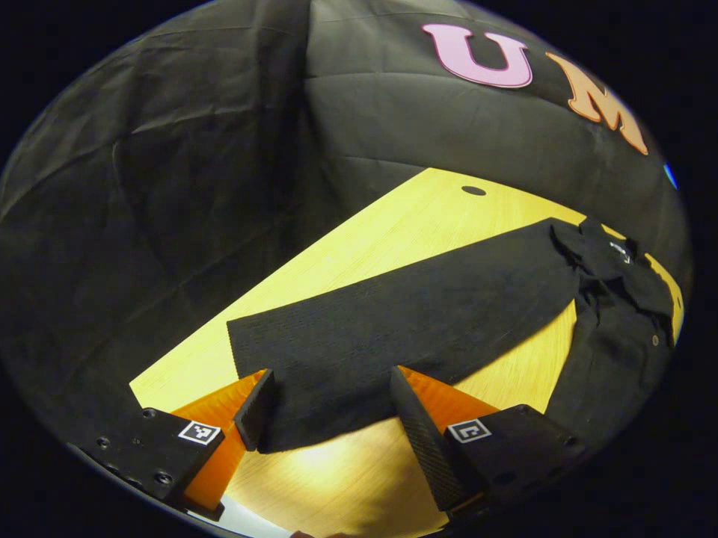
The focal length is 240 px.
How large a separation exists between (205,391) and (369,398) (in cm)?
10.7

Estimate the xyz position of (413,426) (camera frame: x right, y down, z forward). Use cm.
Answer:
(2.7, 8.1, 8.4)

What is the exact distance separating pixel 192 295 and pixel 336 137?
25.59 inches

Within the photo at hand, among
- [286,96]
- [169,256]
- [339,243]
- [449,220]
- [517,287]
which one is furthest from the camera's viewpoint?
[286,96]

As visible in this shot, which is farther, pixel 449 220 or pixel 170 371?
pixel 449 220

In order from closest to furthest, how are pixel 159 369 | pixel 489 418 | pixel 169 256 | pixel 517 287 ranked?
1. pixel 489 418
2. pixel 159 369
3. pixel 517 287
4. pixel 169 256

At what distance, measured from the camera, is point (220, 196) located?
16.93 inches

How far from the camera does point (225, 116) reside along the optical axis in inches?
14.19

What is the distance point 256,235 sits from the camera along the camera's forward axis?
555mm

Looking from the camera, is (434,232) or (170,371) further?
(434,232)

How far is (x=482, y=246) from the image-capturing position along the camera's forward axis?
253 mm

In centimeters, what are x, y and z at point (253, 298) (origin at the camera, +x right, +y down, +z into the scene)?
(-8.9, 2.9, 18.5)

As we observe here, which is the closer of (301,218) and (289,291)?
(289,291)

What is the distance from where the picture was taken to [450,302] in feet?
0.603

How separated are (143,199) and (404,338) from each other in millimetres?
476

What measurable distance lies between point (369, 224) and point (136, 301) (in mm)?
465

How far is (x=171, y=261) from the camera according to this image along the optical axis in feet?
1.196

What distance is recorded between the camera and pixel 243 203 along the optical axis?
493mm

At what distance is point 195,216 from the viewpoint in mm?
390

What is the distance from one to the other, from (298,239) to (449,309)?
1.936 ft

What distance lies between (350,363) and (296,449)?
71mm

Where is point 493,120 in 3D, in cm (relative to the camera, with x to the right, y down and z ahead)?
(36.5, -43.1, 42.0)

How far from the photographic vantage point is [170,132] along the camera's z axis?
26.7cm
